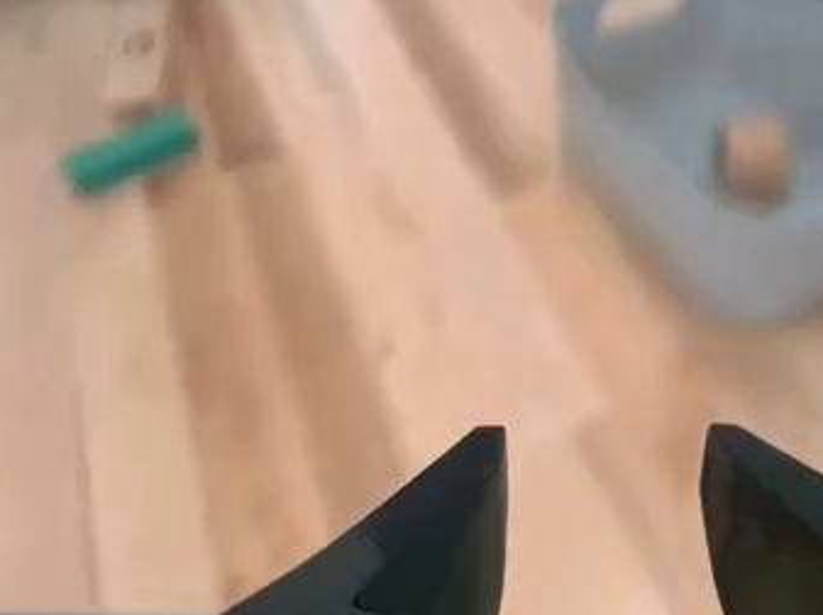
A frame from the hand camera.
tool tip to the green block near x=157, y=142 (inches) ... 16.5
